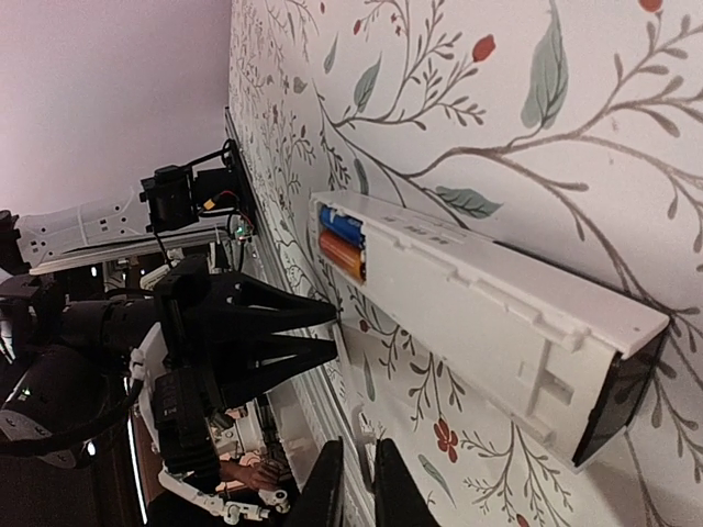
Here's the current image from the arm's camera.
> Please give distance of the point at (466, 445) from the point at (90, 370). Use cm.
21.9
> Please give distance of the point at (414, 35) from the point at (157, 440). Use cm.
18.3
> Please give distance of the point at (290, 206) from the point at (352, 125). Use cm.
13.9
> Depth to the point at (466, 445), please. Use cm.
12.5
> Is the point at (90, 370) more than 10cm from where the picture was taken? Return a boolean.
True
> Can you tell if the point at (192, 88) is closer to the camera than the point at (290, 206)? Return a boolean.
False
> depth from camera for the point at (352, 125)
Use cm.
16.9
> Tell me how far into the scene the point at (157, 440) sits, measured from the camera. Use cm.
12.9
